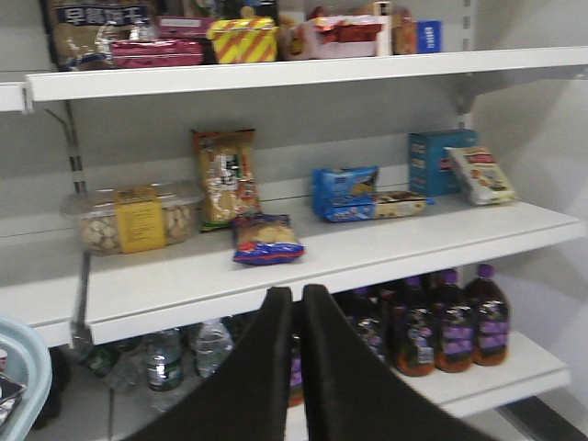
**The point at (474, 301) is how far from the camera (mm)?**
920 mm

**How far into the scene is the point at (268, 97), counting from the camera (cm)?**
97.8 cm

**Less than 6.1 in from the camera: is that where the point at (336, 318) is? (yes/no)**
yes

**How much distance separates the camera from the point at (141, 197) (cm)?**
80.4 cm

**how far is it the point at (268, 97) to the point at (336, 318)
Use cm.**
92.0 cm

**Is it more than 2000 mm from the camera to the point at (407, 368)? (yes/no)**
no

